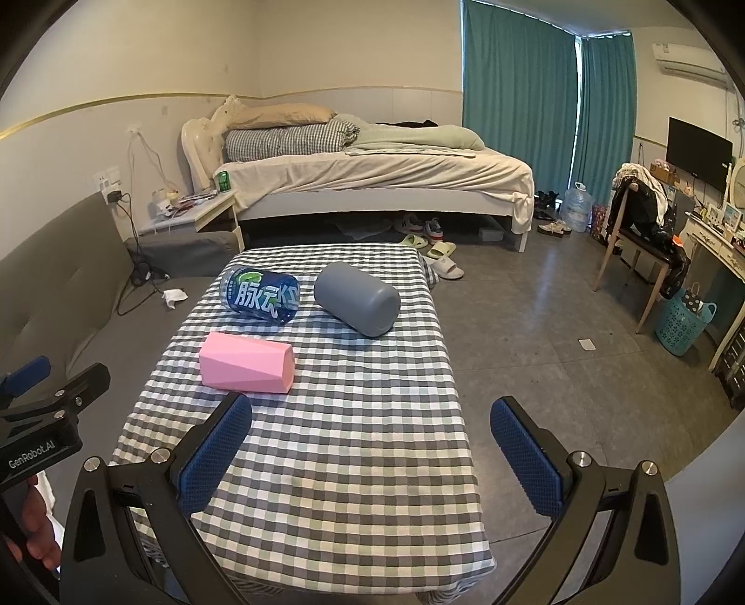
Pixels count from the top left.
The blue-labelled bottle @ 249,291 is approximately 7 cm in width.
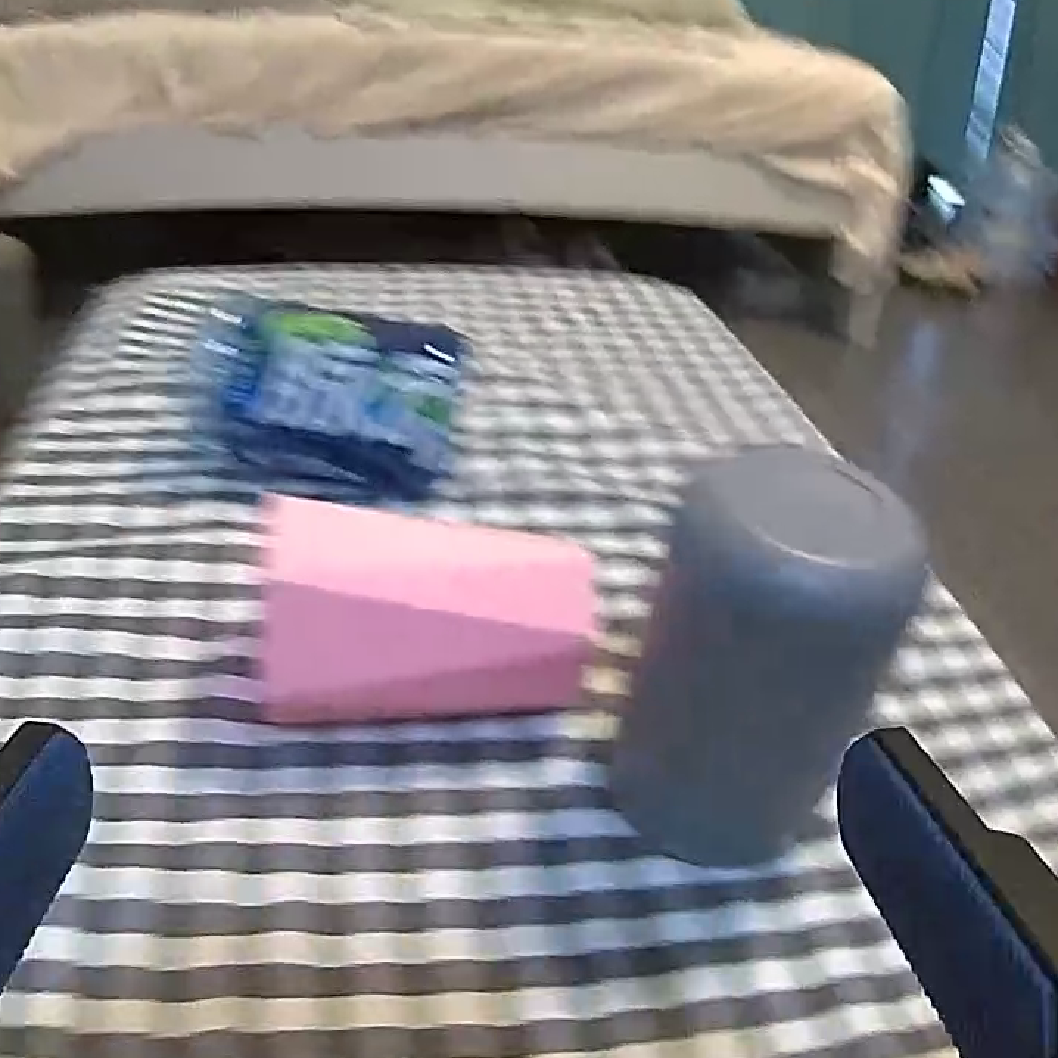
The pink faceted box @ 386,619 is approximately 6 cm in width.
